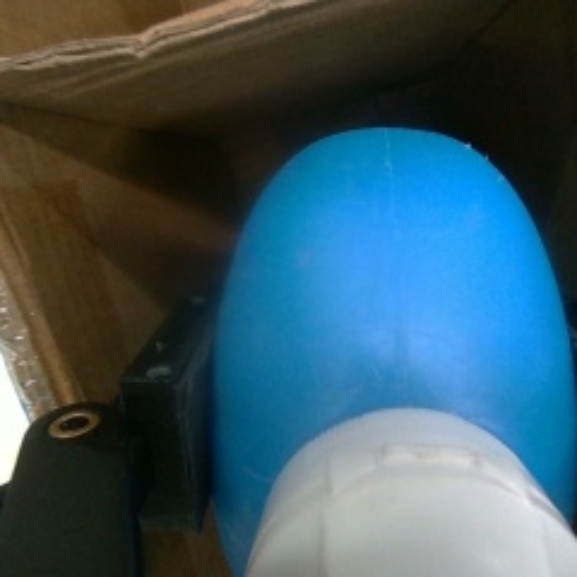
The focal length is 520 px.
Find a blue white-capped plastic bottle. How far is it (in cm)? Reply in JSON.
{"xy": [393, 393], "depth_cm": 6.9}
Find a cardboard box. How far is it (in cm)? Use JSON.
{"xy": [61, 159], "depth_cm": 9.5}
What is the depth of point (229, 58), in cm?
8.8
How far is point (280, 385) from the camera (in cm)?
7.4
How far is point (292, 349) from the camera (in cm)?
7.4
